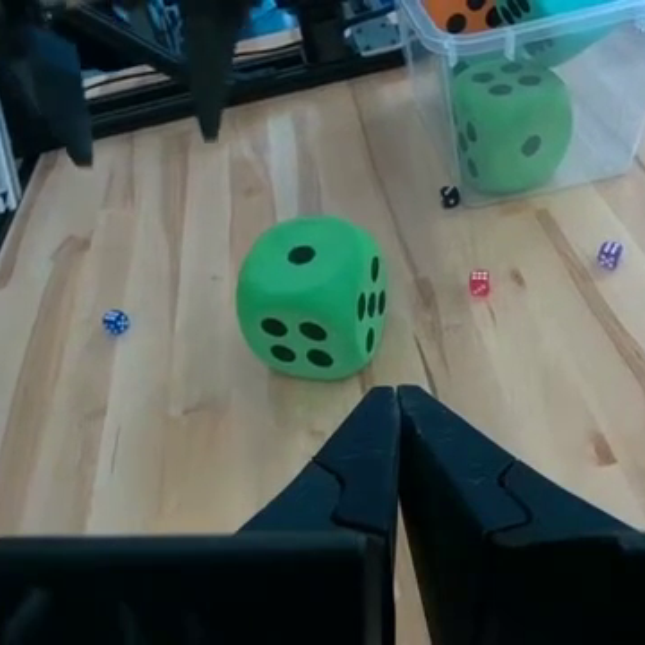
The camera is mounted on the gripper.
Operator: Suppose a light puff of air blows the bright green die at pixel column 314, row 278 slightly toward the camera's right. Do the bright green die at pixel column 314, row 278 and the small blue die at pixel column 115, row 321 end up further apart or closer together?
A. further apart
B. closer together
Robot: A
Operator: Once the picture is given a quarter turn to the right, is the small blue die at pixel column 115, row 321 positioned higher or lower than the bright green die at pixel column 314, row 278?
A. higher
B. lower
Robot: A
